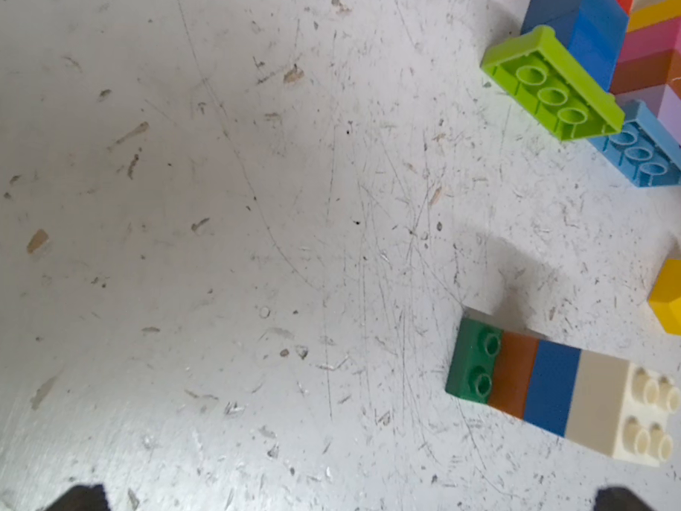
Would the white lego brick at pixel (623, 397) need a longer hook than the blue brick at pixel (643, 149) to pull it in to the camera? No.
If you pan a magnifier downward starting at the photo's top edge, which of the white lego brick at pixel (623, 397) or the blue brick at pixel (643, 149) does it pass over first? The blue brick.
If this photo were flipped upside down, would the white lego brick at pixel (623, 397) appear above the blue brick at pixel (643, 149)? Yes.
